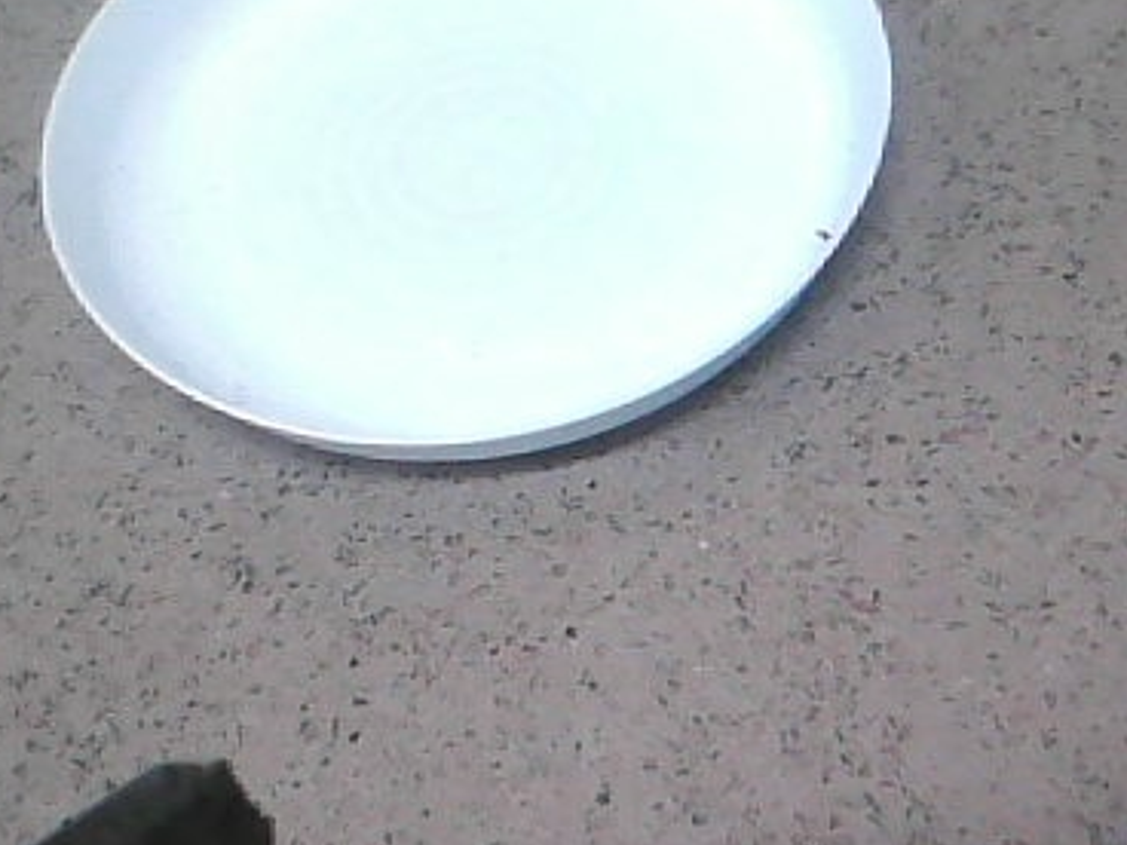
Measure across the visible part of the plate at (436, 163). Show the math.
True span ≈ 18.0 cm
Edges: (41, 165), (877, 165)
Span in the image = 877 − 41 = 836 px
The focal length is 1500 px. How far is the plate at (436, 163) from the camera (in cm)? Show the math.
Distance from the camera = focal length × true span ÷ span in the image = 1500 × 18.0 ÷ 836 = 32.3 cm
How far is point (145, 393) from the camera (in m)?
0.320
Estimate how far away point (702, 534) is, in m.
0.291
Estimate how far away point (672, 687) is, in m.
0.274
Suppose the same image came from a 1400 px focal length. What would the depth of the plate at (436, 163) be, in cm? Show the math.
Distance from the camera = focal length × true span ÷ span in the image = 1400 × 18.0 ÷ 836 = 30.1 cm
